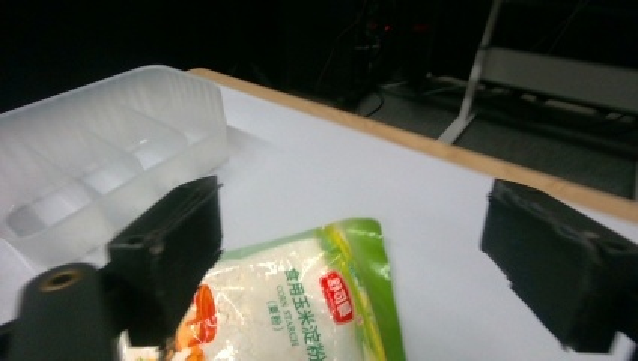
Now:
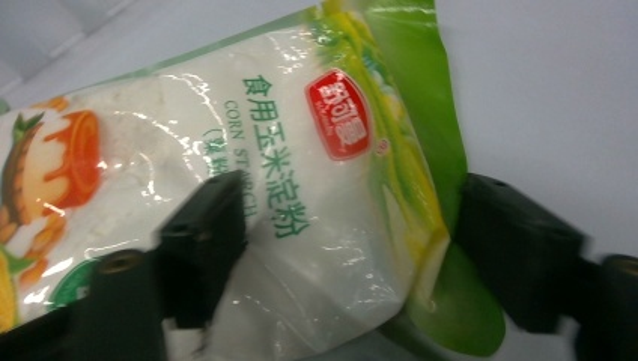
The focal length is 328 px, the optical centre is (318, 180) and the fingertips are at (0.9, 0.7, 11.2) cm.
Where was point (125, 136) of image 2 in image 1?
[226, 300]
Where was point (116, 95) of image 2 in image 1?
[217, 275]
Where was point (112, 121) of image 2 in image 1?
[218, 290]
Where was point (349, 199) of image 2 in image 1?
[346, 347]
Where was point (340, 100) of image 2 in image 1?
[338, 289]
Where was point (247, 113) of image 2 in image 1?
[288, 291]
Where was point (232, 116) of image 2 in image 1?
[280, 294]
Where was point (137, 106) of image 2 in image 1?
[229, 282]
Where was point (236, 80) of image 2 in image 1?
[281, 272]
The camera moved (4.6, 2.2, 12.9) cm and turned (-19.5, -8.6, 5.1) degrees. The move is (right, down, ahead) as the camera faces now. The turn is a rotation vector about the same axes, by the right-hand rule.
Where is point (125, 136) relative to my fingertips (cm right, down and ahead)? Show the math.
Same point in image 1: (226, 300)
Lens distortion: small
With the camera's turn undone = (226, 300) rotated by (19.5, 8.6, -5.1) degrees = (287, 187)
Parallax in x = 287 − 125 = 162 px
Pixels from centre = 287 − 318 = -31 px
Depth = (focal length × move right − pixels from centre × move ahead) ÷ parallax = (328 × 4.6 − (-31) × 12.9) ÷ 162 = (1508.8 − (-399.9)) ÷ 162 = 1908.7 ÷ 162 = 11.8 cm
Right of the camera = (x − centre x) × depth ÷ focal length = (125 − 318) × 11.8 ÷ 328 = -6.9 cm
Down from the camera = (y − centre y) × depth ÷ focal length = (136 − 180) × 11.8 ÷ 328 = -1.6 cm
From the fingertips = (right, down, depth) − fingertips = (-6.9, -1.6, 11.8) − (0.9, 0.7, 11.2) = (-7.8, -2.3, 0.6) cm
Between the fingers? no
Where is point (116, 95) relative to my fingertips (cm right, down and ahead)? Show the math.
Same point in image 1: (217, 275)
Lens distortion: small
With the camera's turn undone = (217, 275) rotated by (19.5, 8.6, -5.1) degrees = (276, 165)
Parallax in x = 276 − 116 = 160 px
Pixels from centre = 276 − 318 = -42 px
Depth = (focal length × move right − pixels from centre × move ahead) ÷ parallax = (328 × 4.6 − (-42) × 12.9) ÷ 160 = (1508.8 − (-541.8)) ÷ 160 = 2050.6 ÷ 160 = 12.8 cm
Right of the camera = (x − centre x) × depth ÷ focal length = (116 − 318) × 12.8 ÷ 328 = -7.9 cm
Down from the camera = (y − centre y) × depth ÷ focal length = (95 − 180) × 12.8 ÷ 328 = -3.3 cm
From the fingertips = (right, down, depth) − fingertips = (-7.9, -3.3, 12.8) − (0.9, 0.7, 11.2) = (-8.8, -4.0, 1.6) cm
Between the fingers? no
